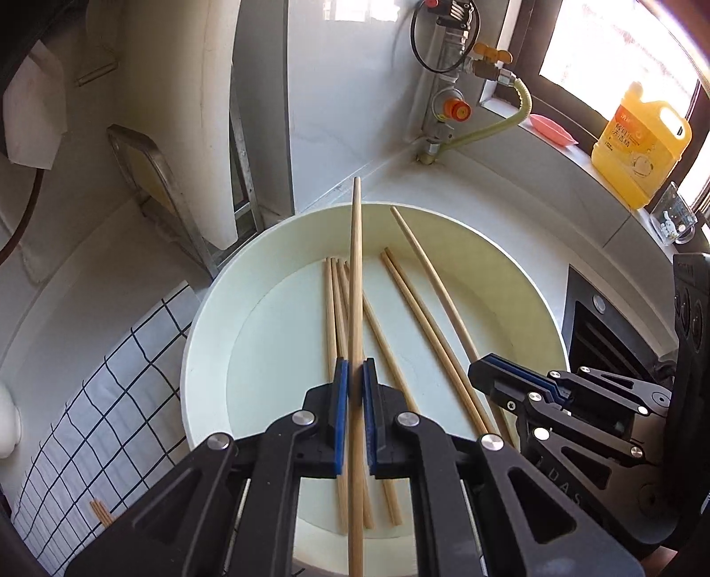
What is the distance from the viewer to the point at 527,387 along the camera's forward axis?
0.386 feet

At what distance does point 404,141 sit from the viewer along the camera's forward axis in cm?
37.9

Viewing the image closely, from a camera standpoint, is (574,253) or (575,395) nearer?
(575,395)

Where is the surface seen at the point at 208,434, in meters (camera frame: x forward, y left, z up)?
(0.139, 0.092, -0.087)

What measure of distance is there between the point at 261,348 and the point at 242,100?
210 mm

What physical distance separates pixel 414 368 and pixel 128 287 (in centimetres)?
34.1

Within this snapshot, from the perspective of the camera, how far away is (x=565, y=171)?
0.973 feet

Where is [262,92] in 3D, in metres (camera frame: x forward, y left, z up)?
(0.159, 0.071, 0.160)

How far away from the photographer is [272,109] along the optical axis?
17.1 centimetres

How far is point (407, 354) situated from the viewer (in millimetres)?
220

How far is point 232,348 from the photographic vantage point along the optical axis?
0.21 metres

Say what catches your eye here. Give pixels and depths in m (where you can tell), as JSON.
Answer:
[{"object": "checked cloth", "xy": [111, 400]}, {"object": "yellow jug", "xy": [640, 142]}, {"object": "large white round basin", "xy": [207, 319], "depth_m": 0.169}]

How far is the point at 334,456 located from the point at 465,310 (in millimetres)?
218

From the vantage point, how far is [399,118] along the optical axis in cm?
32.2

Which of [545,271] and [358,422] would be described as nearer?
[358,422]

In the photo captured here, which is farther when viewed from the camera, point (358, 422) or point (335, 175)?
point (335, 175)

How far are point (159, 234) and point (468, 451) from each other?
364 millimetres

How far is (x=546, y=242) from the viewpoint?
1.190 feet
